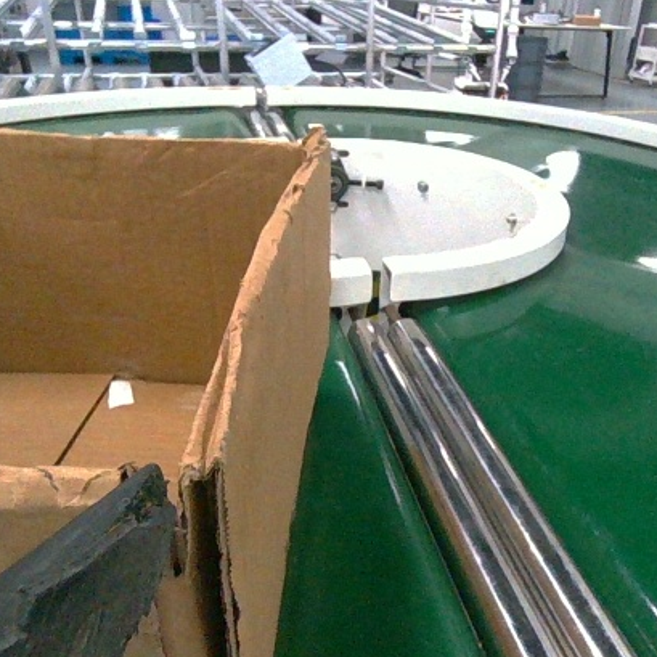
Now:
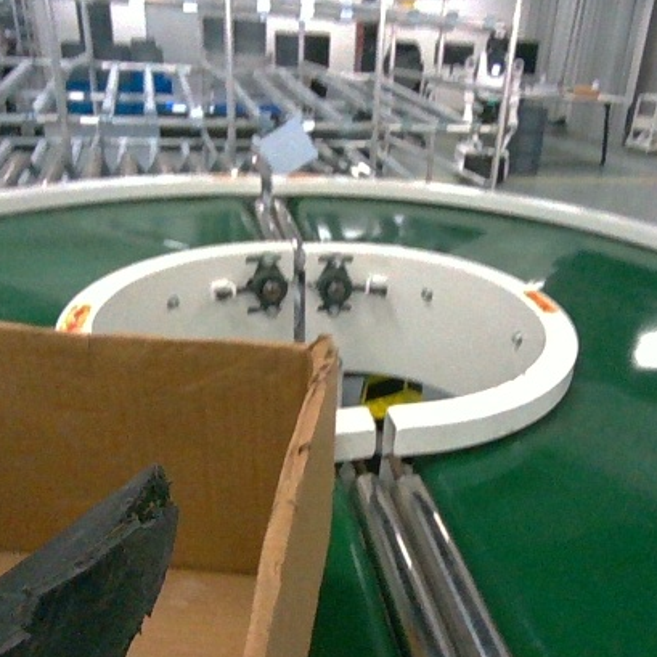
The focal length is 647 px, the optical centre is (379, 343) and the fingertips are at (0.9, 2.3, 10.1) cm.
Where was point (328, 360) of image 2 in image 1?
[320, 146]
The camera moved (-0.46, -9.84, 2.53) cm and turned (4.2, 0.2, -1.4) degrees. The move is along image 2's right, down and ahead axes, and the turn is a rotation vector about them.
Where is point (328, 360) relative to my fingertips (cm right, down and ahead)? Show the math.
In image 1: (320, 146)
Lens distortion: small
Without the rotation = (320, 146) rotated by (-4.2, -0.2, 1.4) degrees = (323, 195)
Parallax in y = 195 - 360 = -165 px
Pixels from centre = 195 - 343 = -148 px
Depth = (focal length · move down - pixels from centre · move ahead) / parallax = (647 · (-9.84) - (-148) · 2.53) / (-165) = (-6366.48 - (-374.44)) / (-165) = -5992.04 / (-165) = 36.3 cm
Right of the camera = (x - centre x) · depth / focal length = (328 - 379) · 36.3 / 647 = -2.9 cm
Down from the camera = (y - centre y) · depth / focal length = (360 - 343) · 36.3 / 647 = 1.0 cm
From the fingertips = (right, down, depth) - fingertips = (-2.9, 1.0, 36.3) - (0.9, 2.3, 10.1) = (-3.8, -1.3, 26.2) cm
Between the fingers? no
